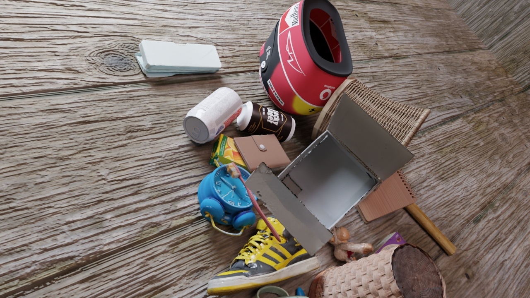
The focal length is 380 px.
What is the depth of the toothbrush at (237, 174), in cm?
70.7
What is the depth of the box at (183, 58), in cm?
89.7
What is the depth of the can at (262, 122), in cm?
90.9
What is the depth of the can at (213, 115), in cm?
83.3
